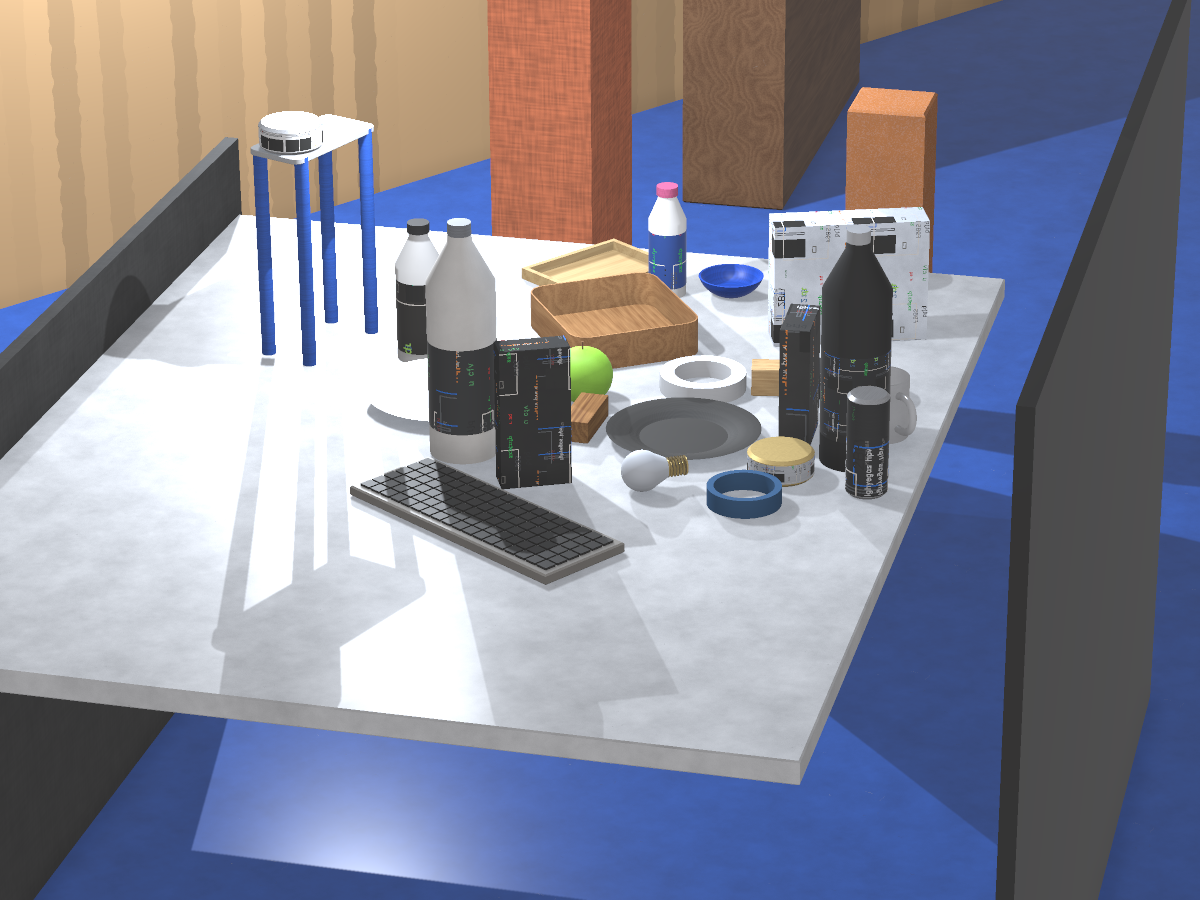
From the viewpoint of this photo, the plate seen at 684,427 is 4.85 m away.
Point 543,526 has a depth from the camera of 4.54 m.
The camera depth at the box seen at 533,412 is 4.65 m.
The camera depth at point 317,361 is 5.07 m.
